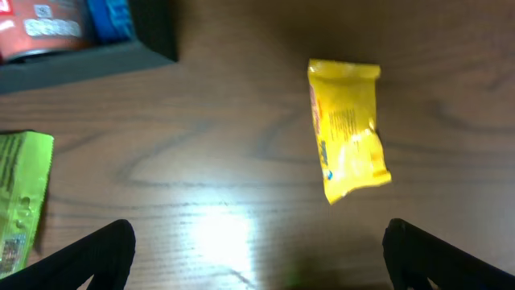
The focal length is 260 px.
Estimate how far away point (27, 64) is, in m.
0.174
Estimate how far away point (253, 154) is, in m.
0.254
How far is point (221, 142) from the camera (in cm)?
25.3
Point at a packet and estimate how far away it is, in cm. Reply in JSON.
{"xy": [26, 147], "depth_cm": 24.7}
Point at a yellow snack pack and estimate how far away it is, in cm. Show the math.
Position in the image: (342, 80)
Edges: (343, 62), (355, 188)
Span in pixels = sqrt((355 - 343)^2 + (188 - 62)^2) = 127 px
True span ≈ 11.7 cm
Distance = focal length * true span / span in pixels = 260 * 11.7 / 127 = 24.0 cm
